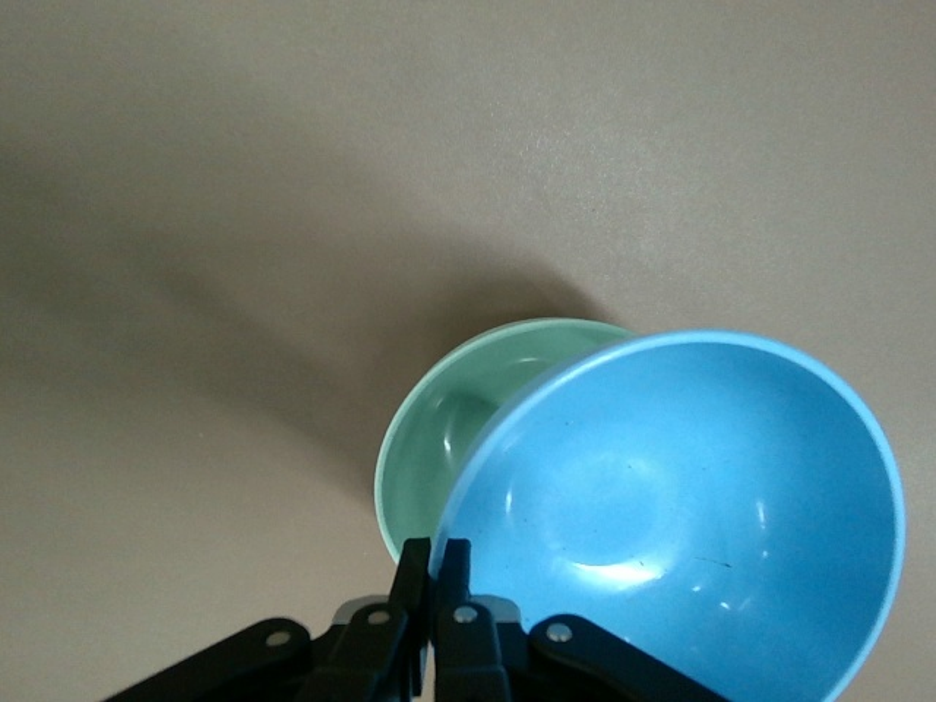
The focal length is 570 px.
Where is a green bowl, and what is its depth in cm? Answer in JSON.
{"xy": [443, 413], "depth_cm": 23.8}
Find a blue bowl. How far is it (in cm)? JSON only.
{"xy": [688, 490], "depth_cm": 19.0}
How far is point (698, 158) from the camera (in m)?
0.23
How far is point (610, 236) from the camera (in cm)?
24.2
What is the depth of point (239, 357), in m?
0.24
